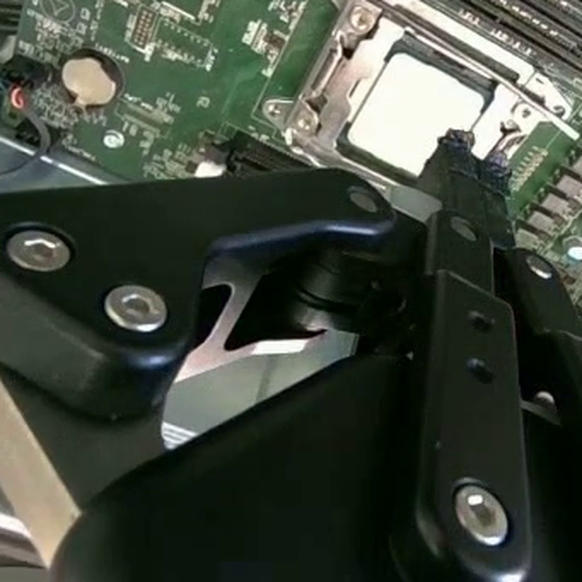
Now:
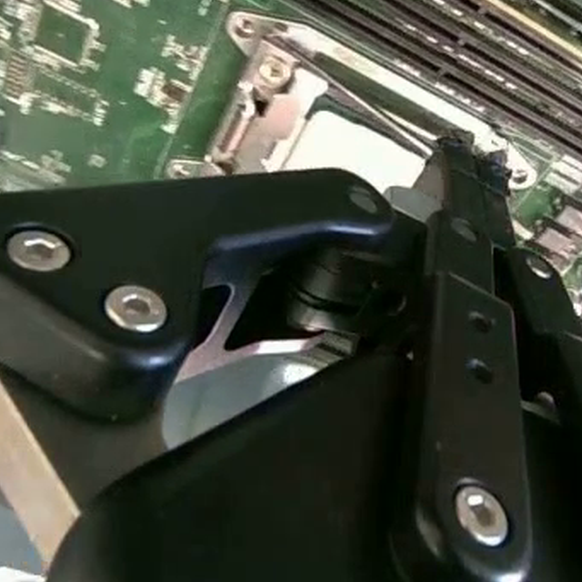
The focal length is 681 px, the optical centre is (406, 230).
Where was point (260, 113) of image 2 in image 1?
[347, 56]
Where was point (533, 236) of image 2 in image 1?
[569, 163]
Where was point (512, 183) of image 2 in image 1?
[552, 117]
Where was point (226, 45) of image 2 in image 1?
out of view
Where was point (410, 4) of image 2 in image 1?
out of view
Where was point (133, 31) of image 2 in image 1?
out of view
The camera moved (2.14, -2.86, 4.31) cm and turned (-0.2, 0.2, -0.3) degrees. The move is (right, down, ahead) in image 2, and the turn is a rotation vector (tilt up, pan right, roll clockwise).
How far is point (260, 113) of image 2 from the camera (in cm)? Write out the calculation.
Same point in image 1: (347, 56)
Lens distortion: small
With the camera's turn undone = (347, 56) rotated by (0.2, -0.2, 0.3) degrees = (345, 53)
Shift in x = 345 - 260 = 85 px
Pixels from centre = 345 - 406 = -61 px
Depth = (focal length * move right - pixels from centre * move ahead) / shift = (681 * 2.14 - (-61) * 4.31) / 85 = (1457.34 - (-262.91)) / 85 = 1720.25 / 85 = 20.2 cm
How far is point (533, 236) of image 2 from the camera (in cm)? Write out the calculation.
Same point in image 1: (569, 163)
Lens distortion: small
With the camera's turn undone = (569, 163) rotated by (0.2, -0.2, 0.3) degrees = (567, 162)
Shift in y = 162 - 236 = -74 px
Pixels from centre = 162 - 230 = -68 px
Depth = (focal length * move down - pixels from centre * move ahead) / shift = (681 * (-2.86) - (-68) * 4.31) / (-74) = (-1947.66 - (-293.08)) / (-74) = -1654.58 / (-74) = 22.4 cm
